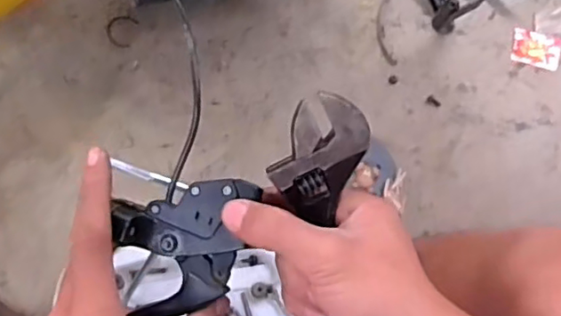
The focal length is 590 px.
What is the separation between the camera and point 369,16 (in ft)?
3.003

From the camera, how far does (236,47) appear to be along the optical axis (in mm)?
879

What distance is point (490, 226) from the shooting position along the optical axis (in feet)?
2.696

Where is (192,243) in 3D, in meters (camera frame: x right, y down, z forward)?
(-0.048, 0.046, 0.311)

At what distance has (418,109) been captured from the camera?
86.8 centimetres

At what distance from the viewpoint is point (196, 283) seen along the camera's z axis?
0.314 metres

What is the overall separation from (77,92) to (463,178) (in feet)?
1.804

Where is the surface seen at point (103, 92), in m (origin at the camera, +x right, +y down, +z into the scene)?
(-0.252, -0.089, 0.844)

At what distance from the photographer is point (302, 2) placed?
0.921 metres

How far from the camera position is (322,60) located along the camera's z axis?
2.909 ft

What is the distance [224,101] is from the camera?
848 millimetres

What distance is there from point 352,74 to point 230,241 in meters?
0.606

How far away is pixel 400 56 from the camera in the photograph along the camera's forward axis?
2.924ft

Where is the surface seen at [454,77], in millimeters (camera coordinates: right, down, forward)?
(243, -107, 889)
